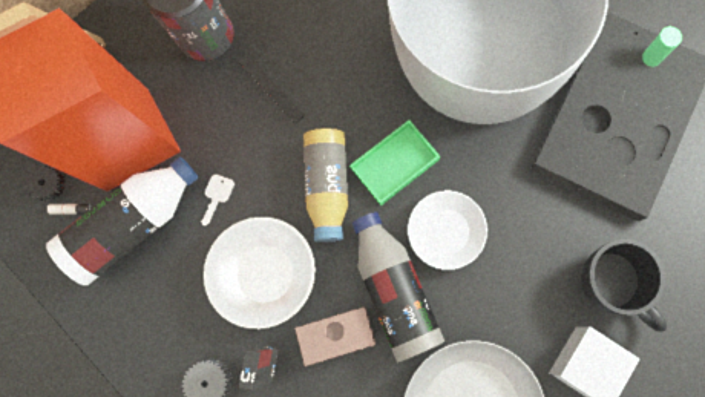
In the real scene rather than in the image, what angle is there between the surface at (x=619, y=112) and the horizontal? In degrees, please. 1°
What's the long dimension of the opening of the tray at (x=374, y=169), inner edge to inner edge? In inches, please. 3 inches
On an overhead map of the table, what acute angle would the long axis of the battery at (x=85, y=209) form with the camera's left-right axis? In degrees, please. 1°
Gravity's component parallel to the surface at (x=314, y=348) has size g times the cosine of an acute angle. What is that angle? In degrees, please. 90°
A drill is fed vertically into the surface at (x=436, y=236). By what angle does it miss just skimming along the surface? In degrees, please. 89°
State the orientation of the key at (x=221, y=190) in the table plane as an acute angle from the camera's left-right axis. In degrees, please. 69°
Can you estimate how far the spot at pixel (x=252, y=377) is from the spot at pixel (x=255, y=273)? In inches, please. 6 inches
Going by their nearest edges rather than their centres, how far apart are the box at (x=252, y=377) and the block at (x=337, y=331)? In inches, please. 1 inch
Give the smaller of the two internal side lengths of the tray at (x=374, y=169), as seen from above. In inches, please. 2 inches
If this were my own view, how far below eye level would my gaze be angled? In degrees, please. 79°
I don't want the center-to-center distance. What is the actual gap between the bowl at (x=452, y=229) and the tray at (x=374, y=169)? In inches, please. 1 inch
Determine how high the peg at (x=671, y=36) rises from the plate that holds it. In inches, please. 2 inches
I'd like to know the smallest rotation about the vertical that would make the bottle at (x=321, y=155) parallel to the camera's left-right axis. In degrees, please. 87°
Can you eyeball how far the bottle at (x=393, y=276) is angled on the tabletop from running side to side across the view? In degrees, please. 68°
